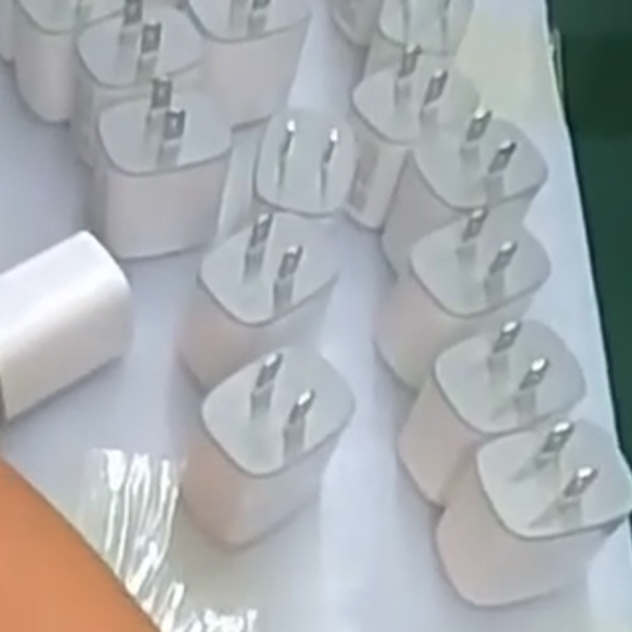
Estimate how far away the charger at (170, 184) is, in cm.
43.3
